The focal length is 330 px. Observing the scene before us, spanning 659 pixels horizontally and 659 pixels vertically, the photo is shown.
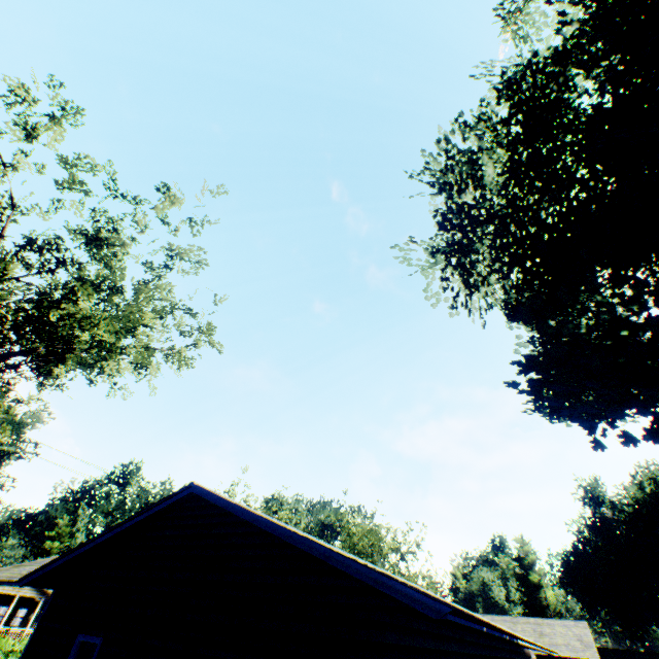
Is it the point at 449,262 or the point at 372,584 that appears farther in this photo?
the point at 449,262

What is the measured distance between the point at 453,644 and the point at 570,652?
77.5ft

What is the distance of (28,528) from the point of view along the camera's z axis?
6381 centimetres

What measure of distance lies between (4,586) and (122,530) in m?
41.0

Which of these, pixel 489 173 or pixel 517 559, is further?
pixel 517 559

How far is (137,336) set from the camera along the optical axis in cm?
1516

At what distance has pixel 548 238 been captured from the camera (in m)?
13.0

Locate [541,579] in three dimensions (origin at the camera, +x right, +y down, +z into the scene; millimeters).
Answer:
(43950, 51863, 68438)

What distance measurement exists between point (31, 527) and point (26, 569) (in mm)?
76561

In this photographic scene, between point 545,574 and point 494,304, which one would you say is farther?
point 545,574

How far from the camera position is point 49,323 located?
610 inches

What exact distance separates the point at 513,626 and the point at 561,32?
123 ft

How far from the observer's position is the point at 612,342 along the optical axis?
952cm

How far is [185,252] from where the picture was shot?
13.0 m

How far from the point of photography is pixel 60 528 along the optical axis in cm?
5650

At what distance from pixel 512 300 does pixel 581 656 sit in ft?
80.1

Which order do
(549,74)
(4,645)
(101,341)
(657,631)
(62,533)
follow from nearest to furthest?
(549,74)
(101,341)
(4,645)
(62,533)
(657,631)

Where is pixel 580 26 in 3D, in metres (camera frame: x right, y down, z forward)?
(9.61, -11.62, 12.62)

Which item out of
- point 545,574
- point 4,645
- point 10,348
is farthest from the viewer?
point 545,574

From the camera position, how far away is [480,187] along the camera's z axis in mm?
14320

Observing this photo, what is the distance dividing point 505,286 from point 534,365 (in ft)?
11.9

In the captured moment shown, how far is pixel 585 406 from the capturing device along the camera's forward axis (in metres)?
8.27

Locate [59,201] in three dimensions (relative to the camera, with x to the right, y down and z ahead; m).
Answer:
(-11.22, -5.32, 13.67)
